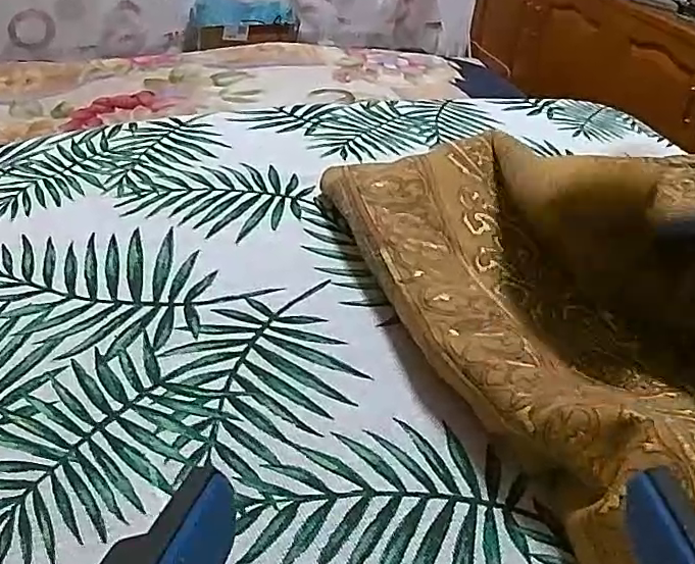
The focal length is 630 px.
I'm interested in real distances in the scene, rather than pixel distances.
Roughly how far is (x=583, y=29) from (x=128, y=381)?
6.004 feet

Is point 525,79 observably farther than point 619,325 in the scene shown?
Yes

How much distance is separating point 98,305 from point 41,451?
0.270 ft

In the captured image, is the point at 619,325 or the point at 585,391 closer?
the point at 585,391

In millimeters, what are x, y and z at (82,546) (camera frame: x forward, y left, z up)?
(183, 90, -84)

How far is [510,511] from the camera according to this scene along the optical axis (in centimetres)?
21.1

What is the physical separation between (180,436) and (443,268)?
0.13m

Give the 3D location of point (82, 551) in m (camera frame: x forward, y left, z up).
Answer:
(0.182, 0.089, -0.085)

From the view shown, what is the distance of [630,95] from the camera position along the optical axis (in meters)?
1.58

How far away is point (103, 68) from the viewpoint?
1.24 meters

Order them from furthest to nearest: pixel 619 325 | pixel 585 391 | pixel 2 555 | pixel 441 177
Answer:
pixel 441 177
pixel 619 325
pixel 585 391
pixel 2 555

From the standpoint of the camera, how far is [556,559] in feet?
0.64

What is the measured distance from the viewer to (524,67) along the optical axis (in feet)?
6.53

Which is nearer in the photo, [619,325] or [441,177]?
[619,325]

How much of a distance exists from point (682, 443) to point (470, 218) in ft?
0.52

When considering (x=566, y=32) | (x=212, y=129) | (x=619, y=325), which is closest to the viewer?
(x=619, y=325)

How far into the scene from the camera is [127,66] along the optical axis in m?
1.25

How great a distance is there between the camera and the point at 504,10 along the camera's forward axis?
6.673 ft

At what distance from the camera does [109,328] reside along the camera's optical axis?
0.864 feet

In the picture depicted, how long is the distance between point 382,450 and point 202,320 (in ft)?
0.33

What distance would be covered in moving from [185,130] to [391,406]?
265 mm

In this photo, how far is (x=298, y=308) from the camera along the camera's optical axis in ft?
0.94

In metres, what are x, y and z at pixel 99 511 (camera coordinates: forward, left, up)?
(0.195, 0.086, -0.076)
